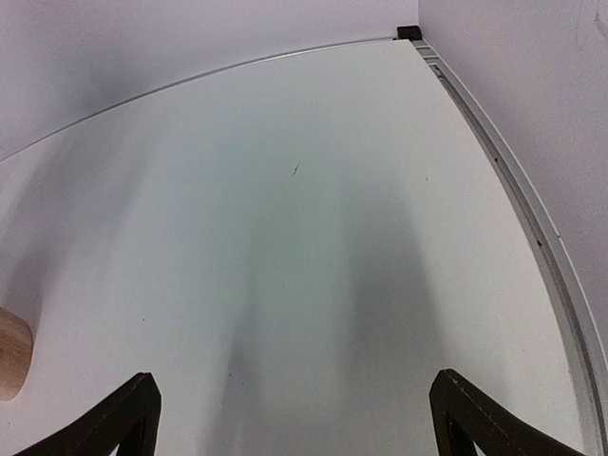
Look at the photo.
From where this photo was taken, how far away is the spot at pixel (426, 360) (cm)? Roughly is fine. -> Looks like 14 centimeters.
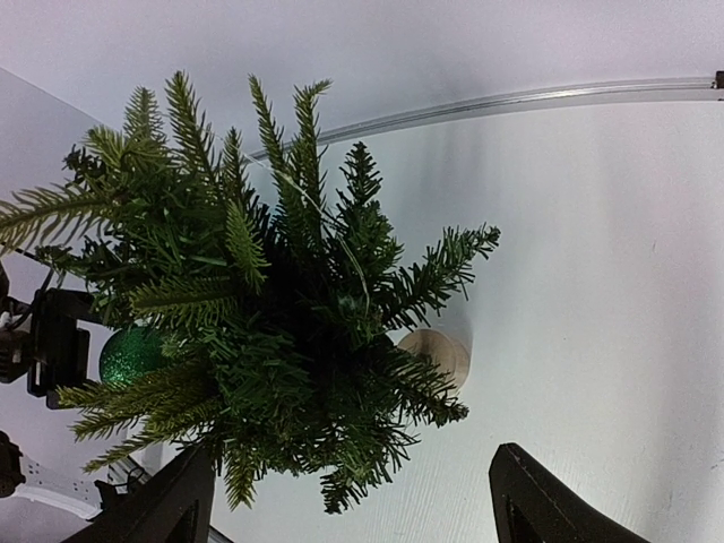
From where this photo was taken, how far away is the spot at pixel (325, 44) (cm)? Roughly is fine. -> Looks like 48 centimeters.
